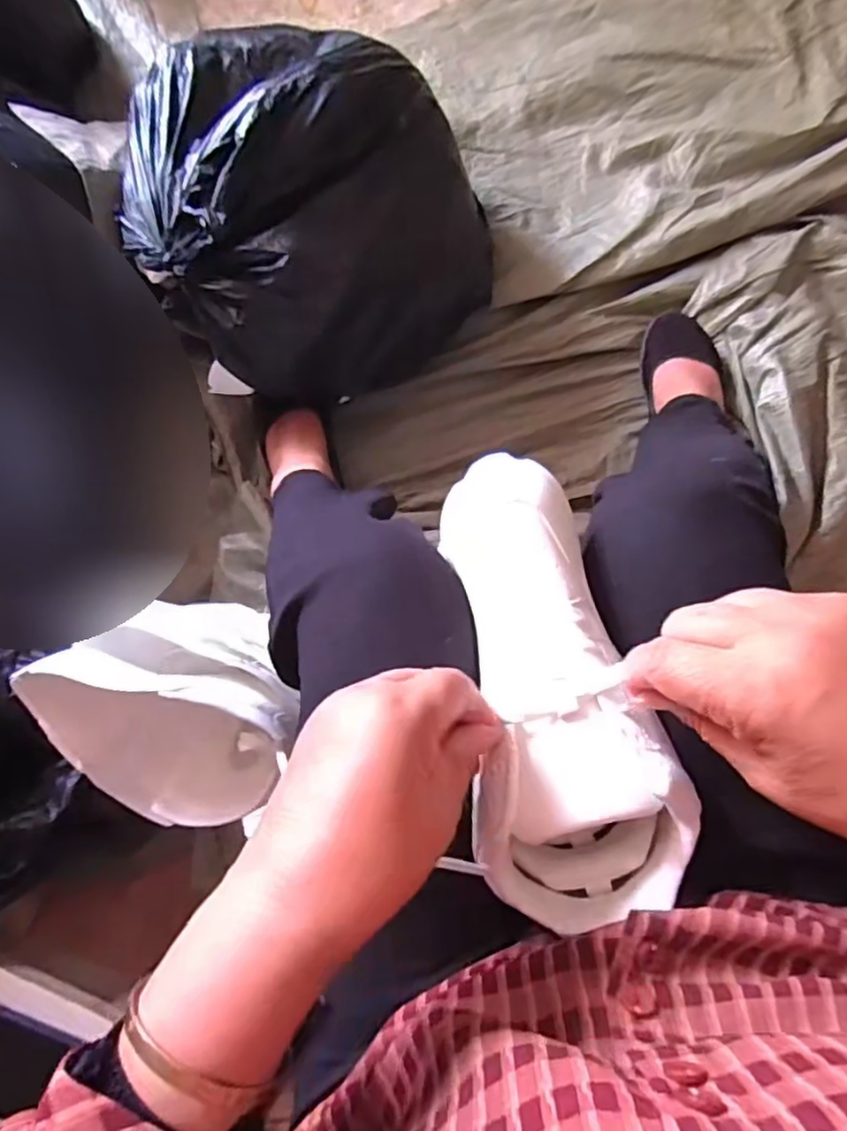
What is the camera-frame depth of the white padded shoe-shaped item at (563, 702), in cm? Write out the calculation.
Edge pixels: (528, 458), (563, 934)
Actual span across the line of sight: about 25.2 cm
Span in the image = sqrt((563 - 528)^2 + (934 - 458)^2) = 477 px
Focal length: about 660 px
Distance from the camera = focal length * actual span / span in the image = 660 * 25.2 / 477 = 34.9 cm
